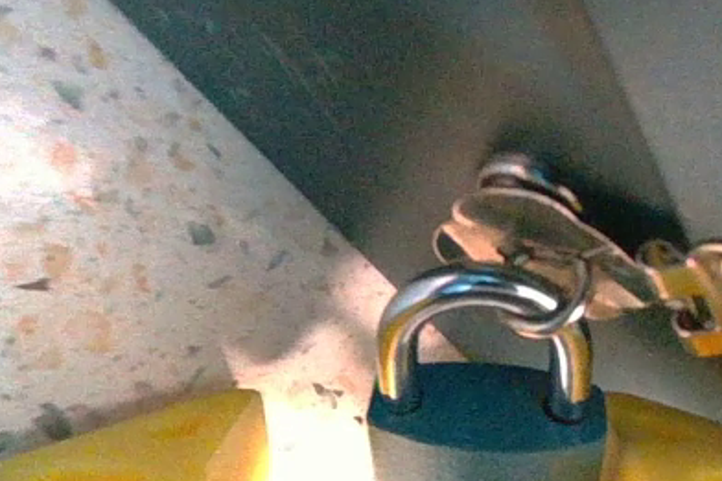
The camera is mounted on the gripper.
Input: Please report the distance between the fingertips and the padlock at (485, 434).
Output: 1.9 centimetres
